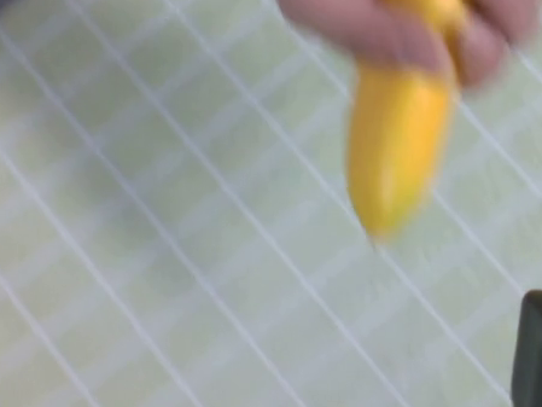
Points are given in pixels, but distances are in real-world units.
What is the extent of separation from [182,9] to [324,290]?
0.687 feet

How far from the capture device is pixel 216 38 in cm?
48.5

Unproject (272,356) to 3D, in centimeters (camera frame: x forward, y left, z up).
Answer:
(45.1, -0.1, -9.5)

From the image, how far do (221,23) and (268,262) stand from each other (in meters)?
0.162

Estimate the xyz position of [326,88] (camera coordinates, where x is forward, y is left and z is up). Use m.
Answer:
(0.462, -0.035, 0.073)

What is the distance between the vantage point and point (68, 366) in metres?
0.478

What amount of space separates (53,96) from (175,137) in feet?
0.297

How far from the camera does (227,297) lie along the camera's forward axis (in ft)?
1.523

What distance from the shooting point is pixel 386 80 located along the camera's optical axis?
268 millimetres

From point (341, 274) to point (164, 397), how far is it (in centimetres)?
13.5

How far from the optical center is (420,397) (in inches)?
16.83

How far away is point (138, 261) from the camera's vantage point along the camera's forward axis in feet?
1.575

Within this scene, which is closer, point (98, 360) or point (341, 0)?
point (341, 0)

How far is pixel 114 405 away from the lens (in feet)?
1.539

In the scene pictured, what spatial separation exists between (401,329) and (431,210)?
0.073m

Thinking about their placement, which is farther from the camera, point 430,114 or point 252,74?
point 252,74

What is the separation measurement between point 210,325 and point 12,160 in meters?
0.178

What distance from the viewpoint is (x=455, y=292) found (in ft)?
1.408

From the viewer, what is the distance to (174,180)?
0.482 meters

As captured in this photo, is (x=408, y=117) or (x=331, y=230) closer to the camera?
(x=408, y=117)

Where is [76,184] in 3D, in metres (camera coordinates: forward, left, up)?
(0.495, 0.130, 0.013)
